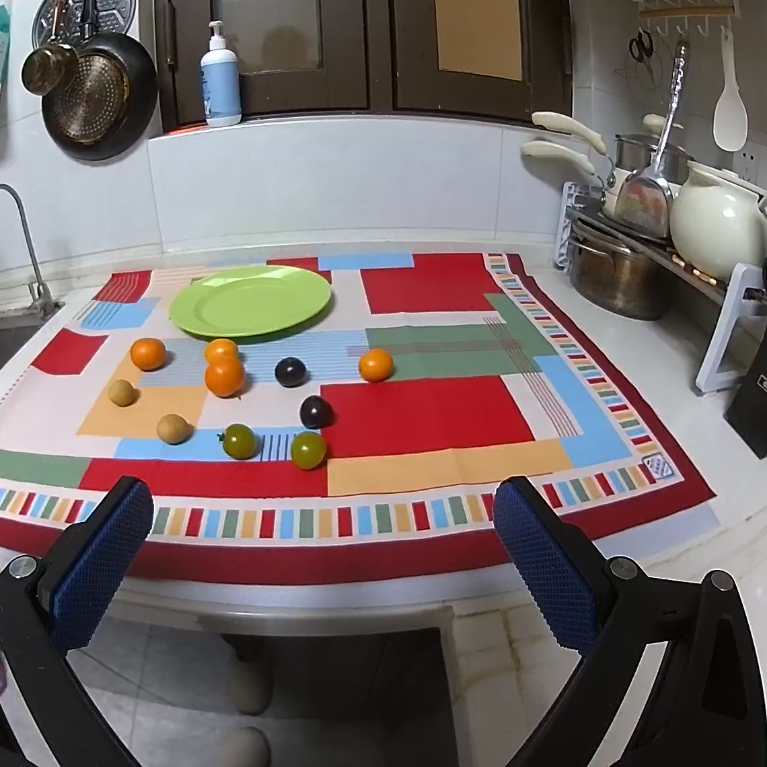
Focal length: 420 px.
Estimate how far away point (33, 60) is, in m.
0.39
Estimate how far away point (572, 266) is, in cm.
59.8
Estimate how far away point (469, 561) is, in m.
0.23
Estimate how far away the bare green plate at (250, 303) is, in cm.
55.9
